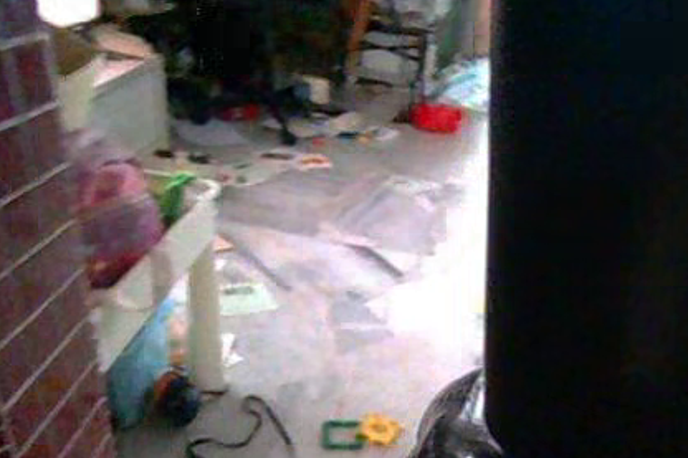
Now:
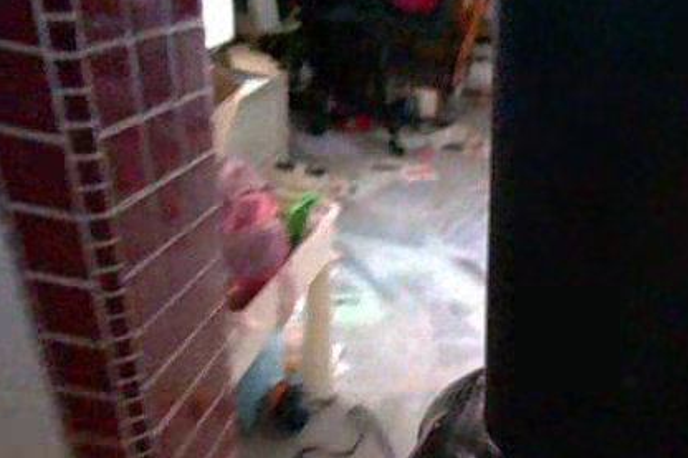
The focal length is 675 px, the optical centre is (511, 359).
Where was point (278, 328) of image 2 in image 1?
[154, 310]
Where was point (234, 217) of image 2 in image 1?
[94, 188]
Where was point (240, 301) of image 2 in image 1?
[107, 280]
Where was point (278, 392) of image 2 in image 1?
[163, 384]
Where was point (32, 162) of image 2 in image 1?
out of view
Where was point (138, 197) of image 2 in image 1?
out of view
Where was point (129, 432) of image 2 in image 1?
out of view
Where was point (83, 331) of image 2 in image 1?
out of view
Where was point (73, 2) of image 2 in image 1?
out of view
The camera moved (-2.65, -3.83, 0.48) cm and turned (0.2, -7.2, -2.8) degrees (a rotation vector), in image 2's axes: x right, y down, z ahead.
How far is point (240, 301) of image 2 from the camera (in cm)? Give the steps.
Same point in image 1: (107, 280)
Lens distortion: small
Corrected for the turn = (107, 280) rotated by (-0.2, 7.2, 2.8) degrees = (219, 271)
Disparity in y = 271 - 301 = -30 px
Pixels from centre = 271 - 359 = -88 px
Depth = (focal length · move down - pixels from centre · move ahead) / disparity = (675 · (-3.83) - (-88) · 0.48) / (-30) = (-2585.25 - (-42.24)) / (-30) = -2543.01 / (-30) = 84.8 cm
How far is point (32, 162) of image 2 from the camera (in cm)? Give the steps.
Same point in image 1: out of view, so can't triangulate
Estimated depth ≈ 40.1 cm
